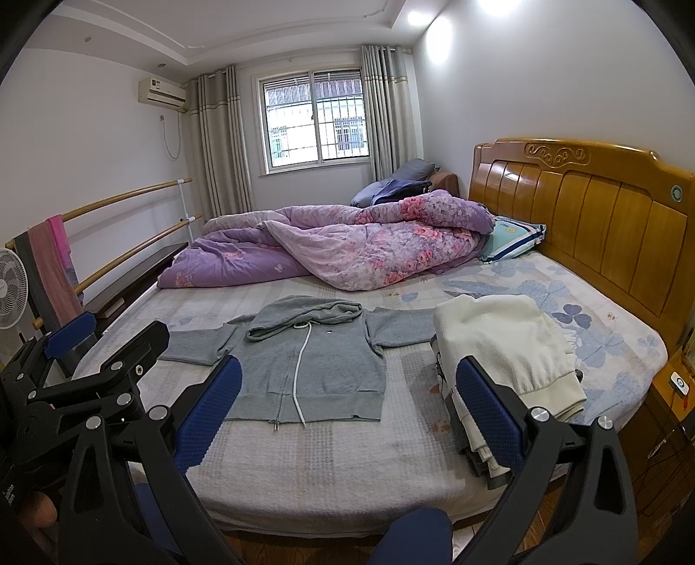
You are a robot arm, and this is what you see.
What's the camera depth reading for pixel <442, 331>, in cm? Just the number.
49
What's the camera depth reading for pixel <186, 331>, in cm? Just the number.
81
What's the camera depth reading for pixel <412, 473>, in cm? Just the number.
37
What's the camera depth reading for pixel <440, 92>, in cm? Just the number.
221
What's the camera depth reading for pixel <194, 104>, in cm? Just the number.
250
